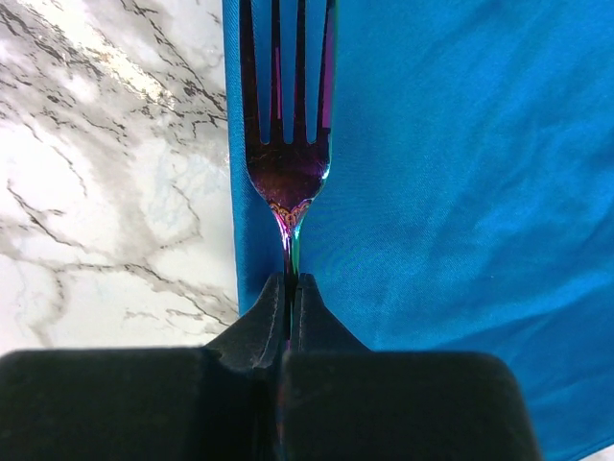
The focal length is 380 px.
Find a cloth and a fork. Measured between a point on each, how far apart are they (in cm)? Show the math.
Cloth: at (459, 225), depth ≈ 14.9 cm
Fork: at (289, 172), depth ≈ 11.5 cm
Difference across the image ≈ 6.7 cm
Depth difference = 14.9 − 11.5 = 3.4 cm
Straight-line distance = √(difference across the image² + depth difference²) = √(6.7² + 3.4²) = 7.5 cm
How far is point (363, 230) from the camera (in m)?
0.149
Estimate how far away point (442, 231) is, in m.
0.151
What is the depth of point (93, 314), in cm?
16.7
